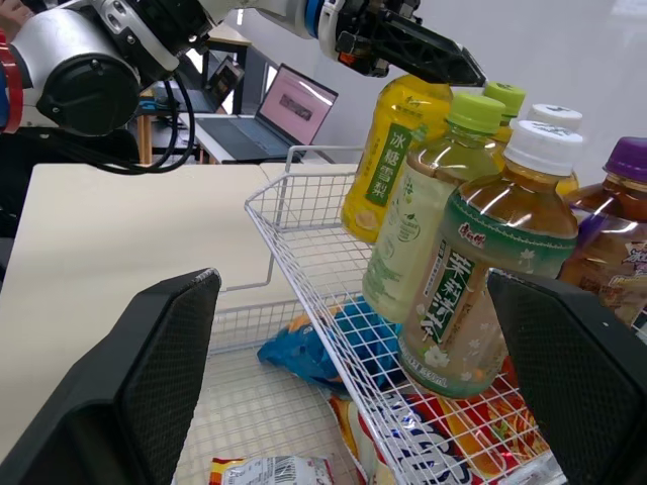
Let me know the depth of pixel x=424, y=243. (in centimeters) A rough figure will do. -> 25 centimetres.
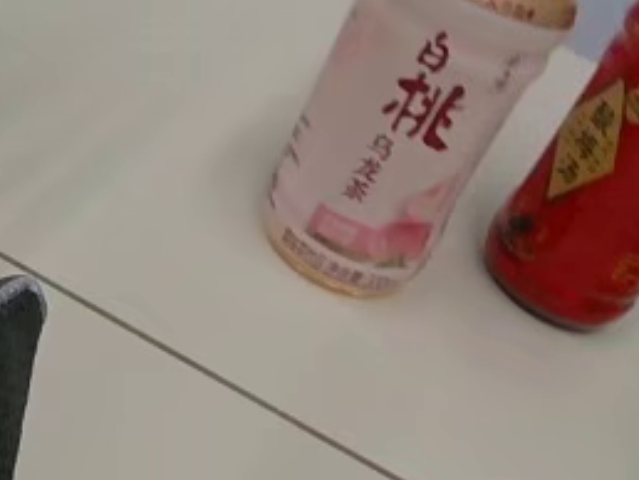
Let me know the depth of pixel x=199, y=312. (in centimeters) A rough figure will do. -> 30 centimetres.
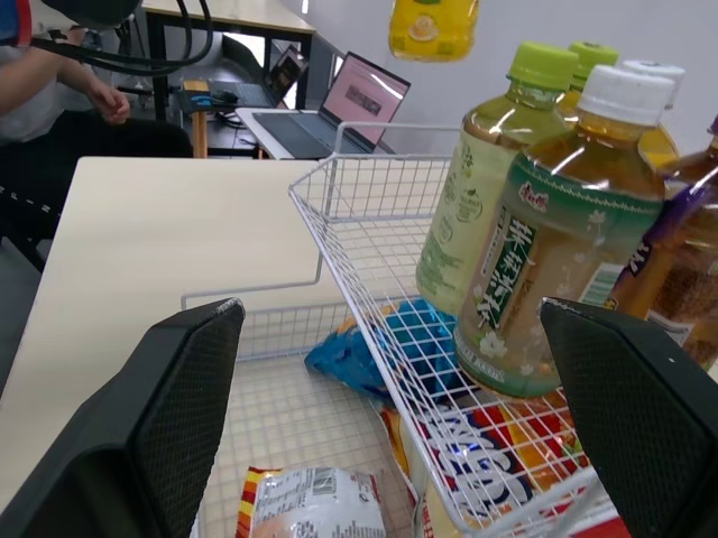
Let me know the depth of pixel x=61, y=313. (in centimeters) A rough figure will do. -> 41 centimetres.
